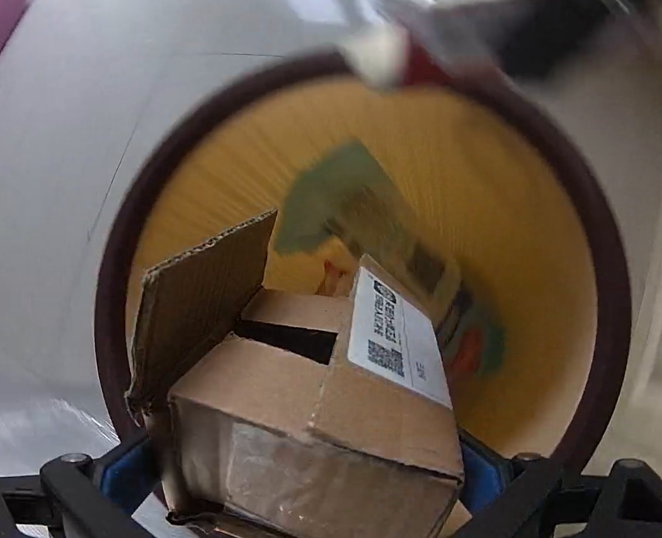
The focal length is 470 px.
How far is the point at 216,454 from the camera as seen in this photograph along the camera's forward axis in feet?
0.404

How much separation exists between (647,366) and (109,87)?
3.936 ft

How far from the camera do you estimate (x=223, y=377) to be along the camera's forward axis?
132mm

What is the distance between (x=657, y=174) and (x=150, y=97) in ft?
3.293

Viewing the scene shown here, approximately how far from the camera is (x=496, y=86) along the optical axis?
0.688 feet

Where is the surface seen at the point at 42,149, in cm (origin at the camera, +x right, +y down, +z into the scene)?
(-73.5, -33.0, 102.8)

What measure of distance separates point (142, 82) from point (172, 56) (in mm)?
92

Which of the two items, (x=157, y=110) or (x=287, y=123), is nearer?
(x=287, y=123)

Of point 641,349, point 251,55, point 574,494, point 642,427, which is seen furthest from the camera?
point 251,55

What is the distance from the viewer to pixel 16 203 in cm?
101.2

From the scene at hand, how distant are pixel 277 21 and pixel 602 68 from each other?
65.4cm

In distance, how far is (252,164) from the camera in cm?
25.2

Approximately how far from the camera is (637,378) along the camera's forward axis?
47.4 centimetres

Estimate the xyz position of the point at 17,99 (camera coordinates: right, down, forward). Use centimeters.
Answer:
(-93.3, -54.8, 113.6)

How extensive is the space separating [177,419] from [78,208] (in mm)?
974

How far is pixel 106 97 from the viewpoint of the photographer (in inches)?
39.22

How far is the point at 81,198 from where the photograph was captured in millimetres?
935

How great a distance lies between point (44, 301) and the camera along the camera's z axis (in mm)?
901

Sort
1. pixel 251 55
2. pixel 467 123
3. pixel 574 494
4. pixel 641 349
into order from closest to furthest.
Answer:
1. pixel 574 494
2. pixel 467 123
3. pixel 641 349
4. pixel 251 55

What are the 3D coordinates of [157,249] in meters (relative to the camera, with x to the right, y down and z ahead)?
(-0.092, -0.011, 0.239)

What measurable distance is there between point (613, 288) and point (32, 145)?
1.307m

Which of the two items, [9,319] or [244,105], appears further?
[9,319]

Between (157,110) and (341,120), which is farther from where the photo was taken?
(157,110)
